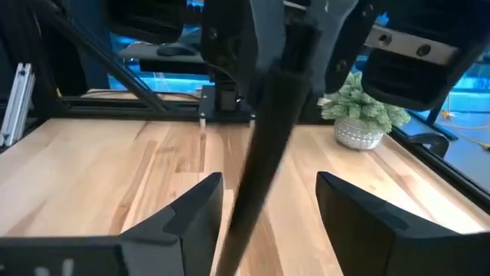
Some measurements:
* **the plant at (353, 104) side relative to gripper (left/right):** right
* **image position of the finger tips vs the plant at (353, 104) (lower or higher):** lower
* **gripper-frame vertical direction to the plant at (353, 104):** down
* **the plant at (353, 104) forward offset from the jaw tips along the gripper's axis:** 33.2 centimetres
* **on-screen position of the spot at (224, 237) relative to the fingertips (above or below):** below
